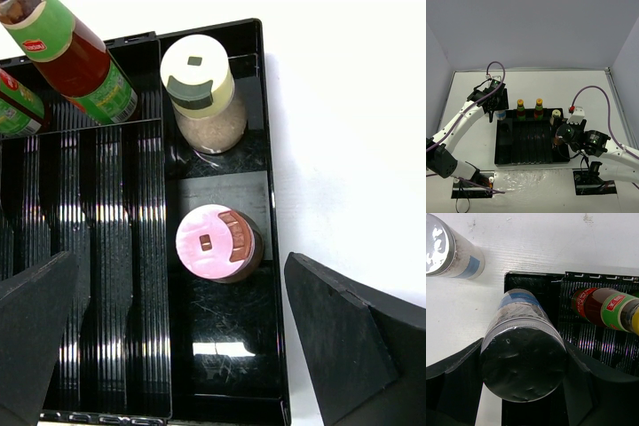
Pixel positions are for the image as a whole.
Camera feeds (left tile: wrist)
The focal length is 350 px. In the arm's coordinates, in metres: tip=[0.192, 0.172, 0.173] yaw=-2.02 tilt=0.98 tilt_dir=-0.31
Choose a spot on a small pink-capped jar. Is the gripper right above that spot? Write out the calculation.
Small pink-capped jar: pixel (218, 243)
Spot straight below the gripper: (204, 257)
Gap right in the picture ~ 0.008 m
Gap up in the picture ~ 0.008 m
Picture right, in the arm's axes = (cos(yaw), sin(yaw)) = (cos(-2.02), sin(-2.02)) = (-0.434, -0.901)
Picture up, in the arm's axes = (-sin(yaw), cos(yaw)) = (0.901, -0.434)
Move = gap right * picture right + gap up * picture up = 0.008 * (-0.434, -0.901) + 0.008 * (0.901, -0.434) = (0.004, -0.011) m
Goal = tip + move = (0.192, 0.172) + (0.004, -0.011) = (0.196, 0.161) m
Length of the move = sqrt(0.004**2 + (-0.011)**2) = 0.012 m
Lined up (within 0.02 m)? 0.012 < 0.02, so yes
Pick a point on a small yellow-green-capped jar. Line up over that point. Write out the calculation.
Small yellow-green-capped jar: pixel (200, 89)
Spot straight below the gripper: (204, 257)
Gap right in the picture ~ -0.002 m
Gap up in the picture ~ 0.109 m
Picture right, in the arm's axes = (cos(yaw), sin(yaw)) = (cos(-2.02), sin(-2.02)) = (-0.434, -0.901)
Picture up, in the arm's axes = (-sin(yaw), cos(yaw)) = (0.901, -0.434)
Move = gap right * picture right + gap up * picture up = -0.002 * (-0.434, -0.901) + 0.109 * (0.901, -0.434) = (0.099, -0.046) m
Goal = tip + move = (0.192, 0.172) + (0.099, -0.046) = (0.291, 0.126) m
Length of the move = sqrt(0.099**2 + (-0.046)**2) = 0.109 m
Lined up to begin with (within 0.02 m)? 0.109 >= 0.02, so no
